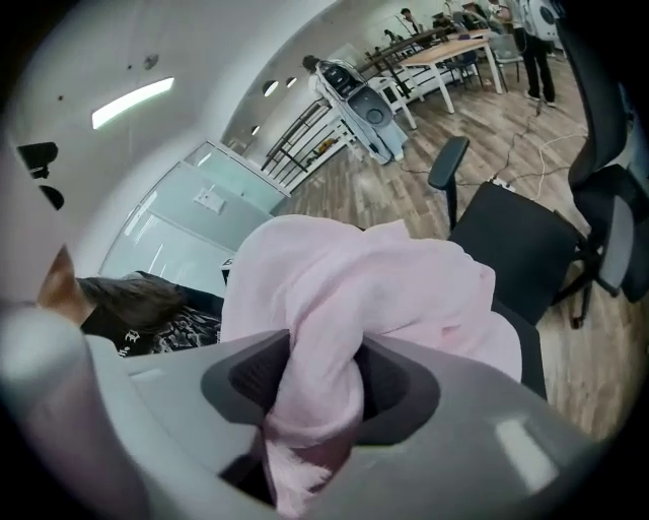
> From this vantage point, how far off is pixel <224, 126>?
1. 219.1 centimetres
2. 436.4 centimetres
1
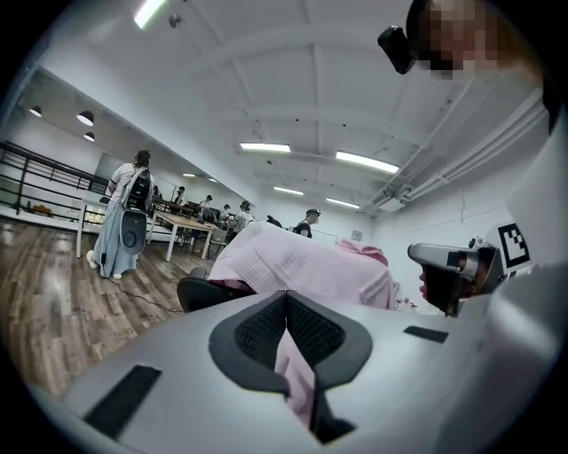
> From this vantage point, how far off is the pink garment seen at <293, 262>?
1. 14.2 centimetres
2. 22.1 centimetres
1
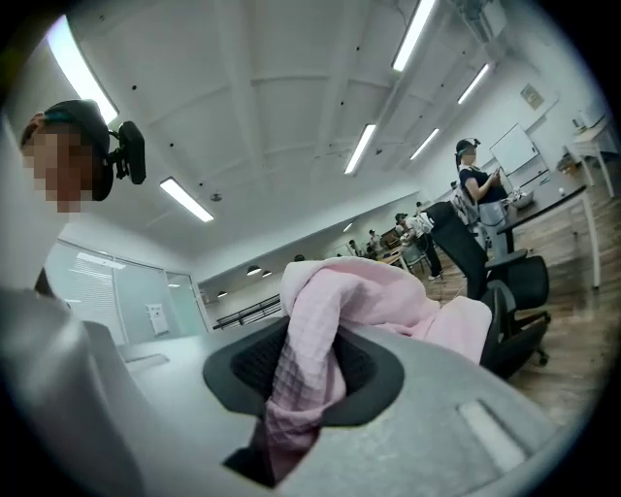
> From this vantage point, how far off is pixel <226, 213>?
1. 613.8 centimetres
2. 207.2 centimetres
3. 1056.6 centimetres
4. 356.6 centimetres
4
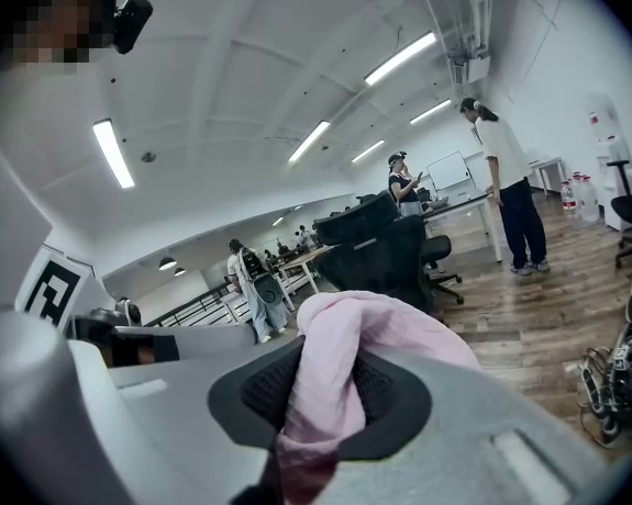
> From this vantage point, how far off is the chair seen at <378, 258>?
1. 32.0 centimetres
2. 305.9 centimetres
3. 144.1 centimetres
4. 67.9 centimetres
4
